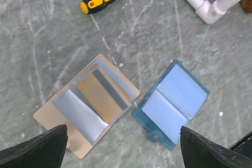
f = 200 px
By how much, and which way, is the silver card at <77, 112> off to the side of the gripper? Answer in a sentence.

Compared with the fingertips, the silver card at <77, 112> sits off to the side by 3.3 inches to the left.

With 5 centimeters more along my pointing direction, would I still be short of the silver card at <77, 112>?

yes

